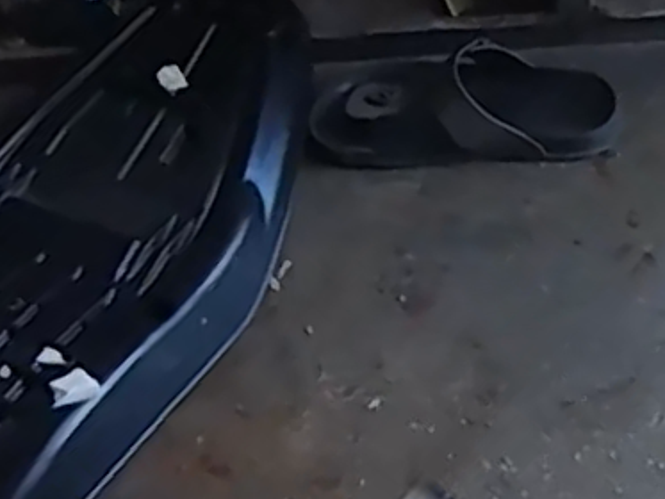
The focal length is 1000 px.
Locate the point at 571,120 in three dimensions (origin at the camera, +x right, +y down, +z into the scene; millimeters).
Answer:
(202, -109, 821)

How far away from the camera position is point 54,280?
2.542 ft

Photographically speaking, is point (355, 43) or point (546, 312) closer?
point (546, 312)

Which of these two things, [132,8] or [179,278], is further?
[132,8]

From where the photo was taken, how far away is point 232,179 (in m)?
0.82

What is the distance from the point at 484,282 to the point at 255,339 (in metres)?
0.18

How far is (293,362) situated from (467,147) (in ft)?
0.75

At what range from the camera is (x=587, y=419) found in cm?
70.6

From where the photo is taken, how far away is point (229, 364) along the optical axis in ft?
2.56

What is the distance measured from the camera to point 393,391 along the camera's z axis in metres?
0.75

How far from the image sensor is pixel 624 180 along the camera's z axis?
81.5cm

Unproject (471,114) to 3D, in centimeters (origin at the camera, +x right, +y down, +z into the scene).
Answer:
(11.6, -11.3, 82.1)

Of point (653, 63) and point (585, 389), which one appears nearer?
point (585, 389)

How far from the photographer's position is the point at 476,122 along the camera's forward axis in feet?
2.69

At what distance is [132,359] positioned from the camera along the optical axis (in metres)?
0.72

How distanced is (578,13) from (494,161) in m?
0.17

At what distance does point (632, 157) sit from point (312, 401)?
338 millimetres

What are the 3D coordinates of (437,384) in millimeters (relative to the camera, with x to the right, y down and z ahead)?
(79, 99, 740)

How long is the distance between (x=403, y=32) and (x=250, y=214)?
23.7cm

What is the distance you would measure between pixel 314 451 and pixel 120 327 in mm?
166

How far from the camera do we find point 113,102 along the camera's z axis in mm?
871

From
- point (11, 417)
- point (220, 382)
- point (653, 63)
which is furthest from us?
point (653, 63)

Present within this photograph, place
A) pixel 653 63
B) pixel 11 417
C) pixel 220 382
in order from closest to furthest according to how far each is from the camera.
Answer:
pixel 11 417 → pixel 220 382 → pixel 653 63
